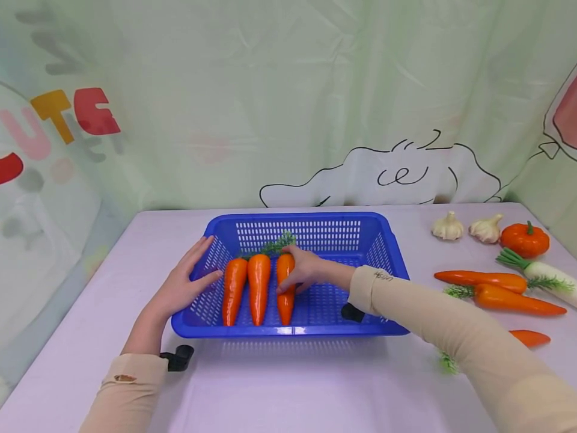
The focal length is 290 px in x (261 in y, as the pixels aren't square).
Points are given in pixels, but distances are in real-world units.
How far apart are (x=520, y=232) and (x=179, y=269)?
2.150ft

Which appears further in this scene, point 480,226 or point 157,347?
point 480,226

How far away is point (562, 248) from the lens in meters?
0.574

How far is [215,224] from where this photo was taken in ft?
1.853

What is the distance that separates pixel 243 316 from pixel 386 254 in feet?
0.920

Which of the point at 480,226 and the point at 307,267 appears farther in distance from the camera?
the point at 480,226

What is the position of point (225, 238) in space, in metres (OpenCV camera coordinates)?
(-0.125, 0.048, 0.584)

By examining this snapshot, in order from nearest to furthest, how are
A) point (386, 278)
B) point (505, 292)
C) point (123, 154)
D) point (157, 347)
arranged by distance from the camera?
point (386, 278), point (157, 347), point (505, 292), point (123, 154)

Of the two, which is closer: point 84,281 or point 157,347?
point 157,347

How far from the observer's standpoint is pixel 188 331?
40.7 centimetres

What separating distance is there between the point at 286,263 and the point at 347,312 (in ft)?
0.511

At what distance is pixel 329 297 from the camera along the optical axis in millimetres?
530

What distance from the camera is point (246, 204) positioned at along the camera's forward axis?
2.433 feet

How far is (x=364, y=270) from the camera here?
1.231 feet

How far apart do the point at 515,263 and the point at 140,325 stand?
66.0cm

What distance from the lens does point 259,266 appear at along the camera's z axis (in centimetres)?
55.6

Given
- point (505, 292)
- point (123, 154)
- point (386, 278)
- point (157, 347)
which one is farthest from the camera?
point (123, 154)

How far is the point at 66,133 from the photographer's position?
1.837 ft

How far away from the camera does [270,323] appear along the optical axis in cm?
49.8

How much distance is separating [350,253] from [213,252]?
277 millimetres

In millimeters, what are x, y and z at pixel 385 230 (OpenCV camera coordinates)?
(179, 28, 519)

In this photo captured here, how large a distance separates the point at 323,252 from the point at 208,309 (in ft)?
0.840

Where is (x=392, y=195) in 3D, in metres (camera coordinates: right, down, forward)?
(0.261, -0.059, 0.707)
